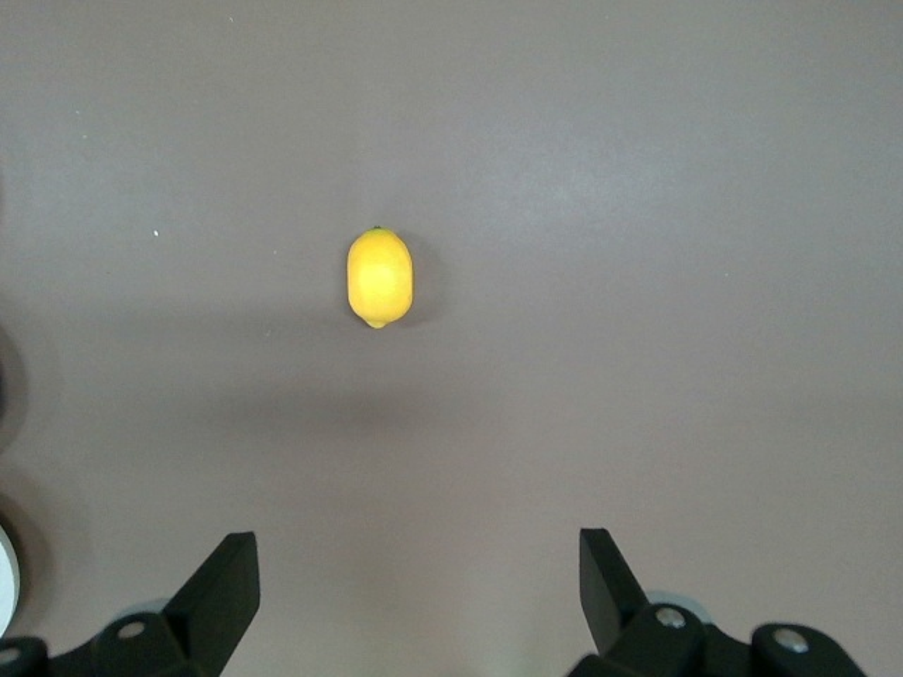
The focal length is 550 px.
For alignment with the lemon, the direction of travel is left.
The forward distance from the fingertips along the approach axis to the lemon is 32.7 centimeters.
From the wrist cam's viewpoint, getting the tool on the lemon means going up.
